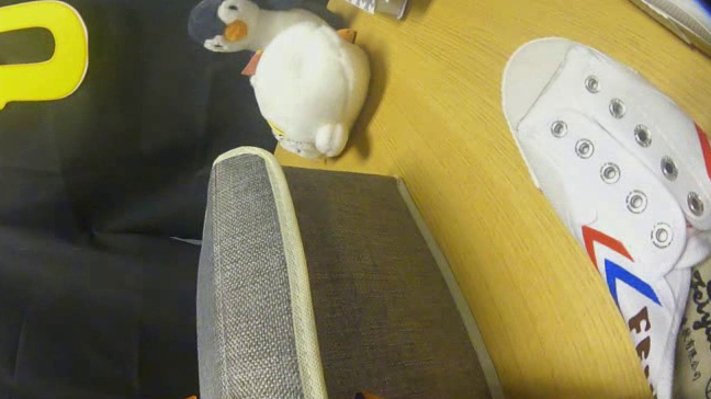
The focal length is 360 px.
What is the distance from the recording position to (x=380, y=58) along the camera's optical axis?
40.1 centimetres

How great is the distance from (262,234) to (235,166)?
6.8 cm

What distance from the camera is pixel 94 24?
1.661ft

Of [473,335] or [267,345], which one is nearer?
[267,345]

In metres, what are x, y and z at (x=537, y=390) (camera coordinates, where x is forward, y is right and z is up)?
(0.181, 0.127, -0.129)

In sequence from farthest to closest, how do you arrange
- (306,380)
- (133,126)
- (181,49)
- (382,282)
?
(133,126) → (181,49) → (382,282) → (306,380)

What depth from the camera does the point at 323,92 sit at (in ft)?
1.205

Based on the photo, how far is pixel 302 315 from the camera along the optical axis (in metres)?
0.142

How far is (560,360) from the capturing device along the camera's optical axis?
0.570 feet

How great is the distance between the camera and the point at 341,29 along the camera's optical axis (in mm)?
488

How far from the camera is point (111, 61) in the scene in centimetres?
58.7

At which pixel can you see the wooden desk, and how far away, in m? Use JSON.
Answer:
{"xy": [474, 70], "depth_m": 0.266}

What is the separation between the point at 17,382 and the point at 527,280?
99.5 cm

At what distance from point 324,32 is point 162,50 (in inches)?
18.28

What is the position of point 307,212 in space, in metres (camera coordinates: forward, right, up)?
(0.246, -0.032, -0.010)

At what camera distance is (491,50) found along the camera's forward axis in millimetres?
247

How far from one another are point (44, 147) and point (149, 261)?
0.481 m

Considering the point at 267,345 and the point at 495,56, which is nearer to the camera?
the point at 267,345
